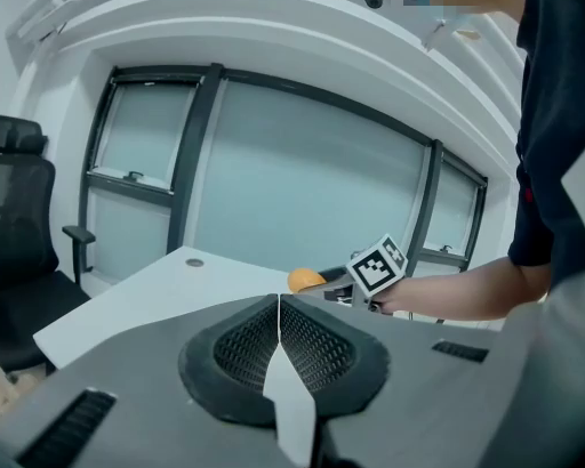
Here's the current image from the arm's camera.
the spot at (x=192, y=245) vs the fruit at pixel (x=305, y=280) depth delta - 700 mm
the spot at (x=242, y=176) vs the spot at (x=177, y=272) depth delta - 519 mm
est. distance the spot at (x=377, y=97) to the fruit at pixel (x=305, y=280) - 1131 mm
camera depth of the spot at (x=331, y=206) - 1130 mm
